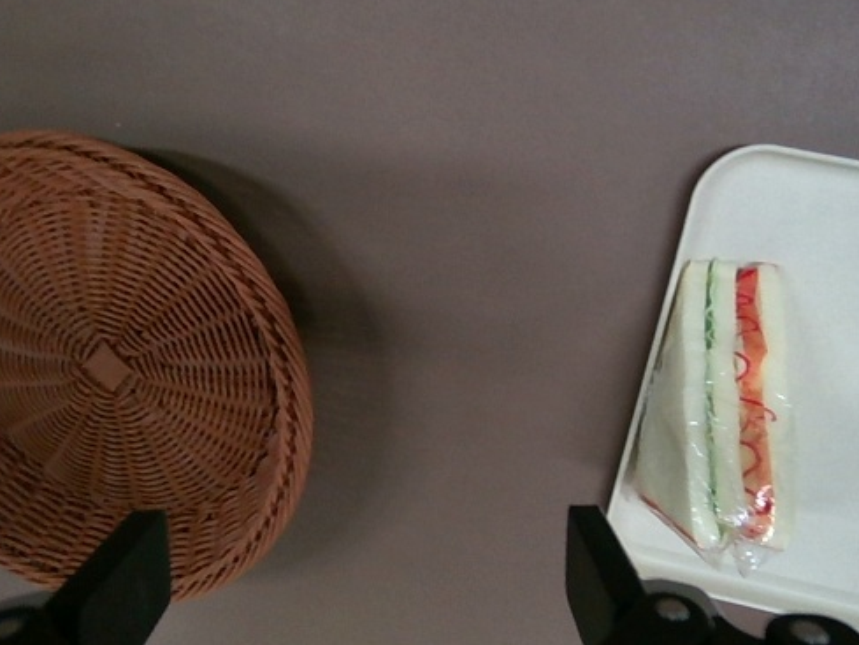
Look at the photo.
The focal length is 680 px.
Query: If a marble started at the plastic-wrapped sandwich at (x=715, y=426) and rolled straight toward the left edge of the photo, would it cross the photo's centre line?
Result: yes
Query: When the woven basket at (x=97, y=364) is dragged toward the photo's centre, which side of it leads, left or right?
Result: right
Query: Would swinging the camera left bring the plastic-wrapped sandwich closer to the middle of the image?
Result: no
